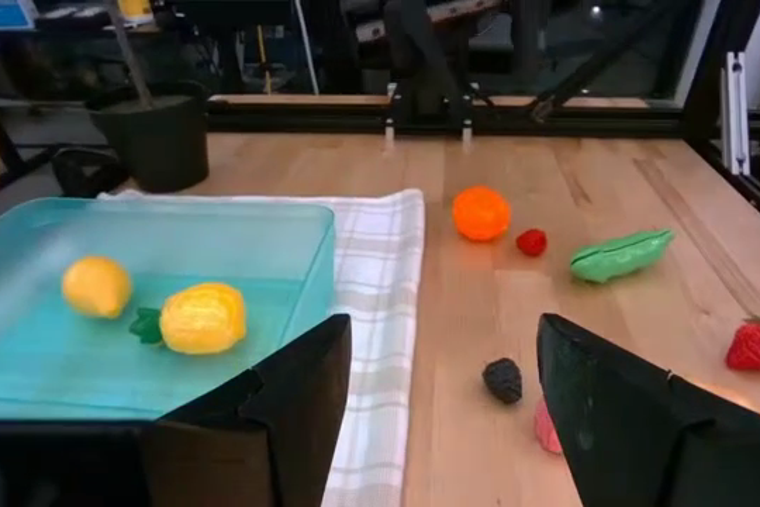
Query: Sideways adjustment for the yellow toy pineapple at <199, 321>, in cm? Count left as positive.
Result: 14
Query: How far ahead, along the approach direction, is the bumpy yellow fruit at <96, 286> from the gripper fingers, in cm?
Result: 20
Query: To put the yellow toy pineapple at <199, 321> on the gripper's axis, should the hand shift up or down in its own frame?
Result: down
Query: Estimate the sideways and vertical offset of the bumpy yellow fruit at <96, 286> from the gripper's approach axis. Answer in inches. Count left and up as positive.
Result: [9, -3]
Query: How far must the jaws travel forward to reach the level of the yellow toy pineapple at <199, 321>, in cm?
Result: 16
